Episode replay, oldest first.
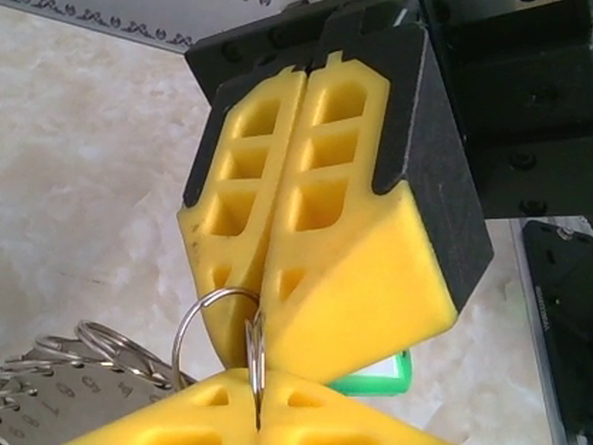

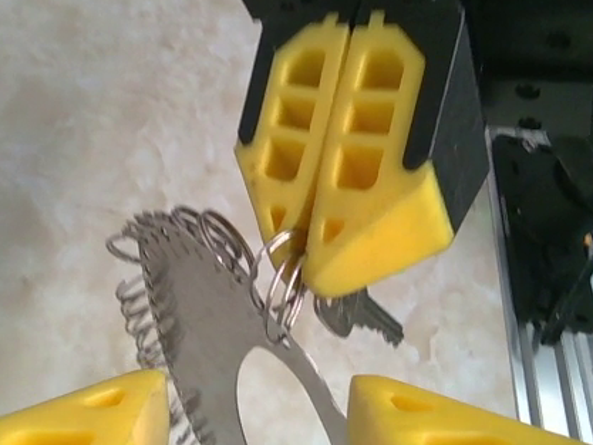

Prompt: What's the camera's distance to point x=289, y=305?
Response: That's 138 mm.

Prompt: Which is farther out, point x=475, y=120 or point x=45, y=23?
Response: Point x=45, y=23 is the more distant one.

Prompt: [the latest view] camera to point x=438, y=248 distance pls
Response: The depth is 141 mm.

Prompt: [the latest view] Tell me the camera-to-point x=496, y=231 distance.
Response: Depth: 507 mm.

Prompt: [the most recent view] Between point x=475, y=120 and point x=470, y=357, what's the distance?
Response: Estimated: 327 mm.

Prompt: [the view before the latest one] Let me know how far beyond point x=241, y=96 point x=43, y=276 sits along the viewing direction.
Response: About 241 mm.

